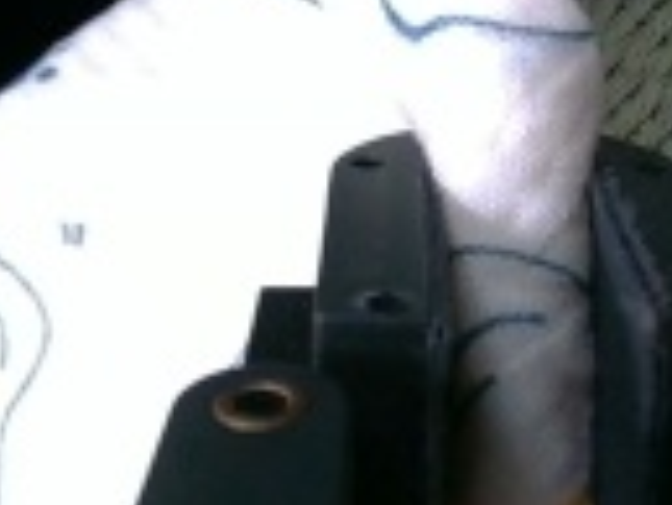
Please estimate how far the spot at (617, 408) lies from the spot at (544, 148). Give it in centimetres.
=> Around 2.7 cm.
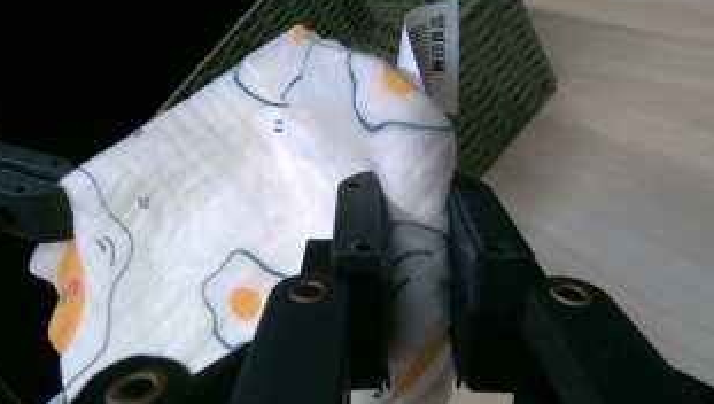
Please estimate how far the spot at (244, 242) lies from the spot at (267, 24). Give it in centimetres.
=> Around 41.4 cm.
